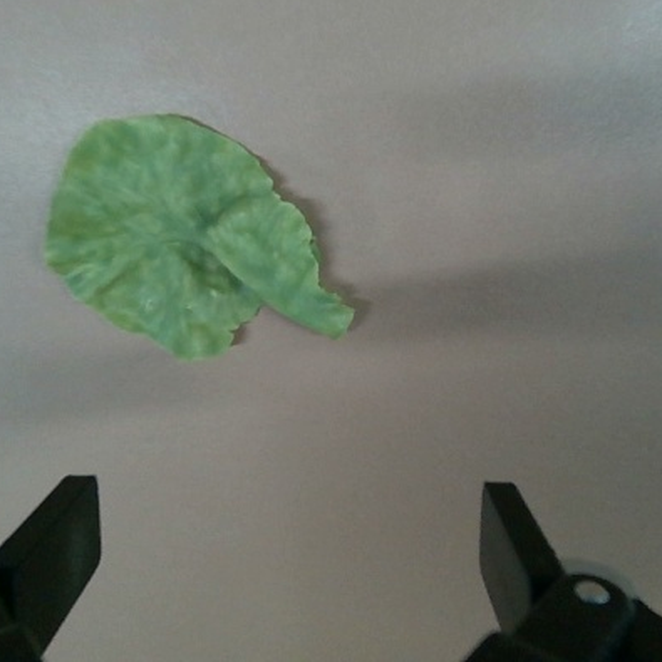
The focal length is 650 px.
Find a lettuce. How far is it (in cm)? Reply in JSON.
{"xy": [186, 235], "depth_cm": 30.0}
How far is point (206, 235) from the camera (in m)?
0.293
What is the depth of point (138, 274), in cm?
30.8
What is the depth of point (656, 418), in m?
0.323
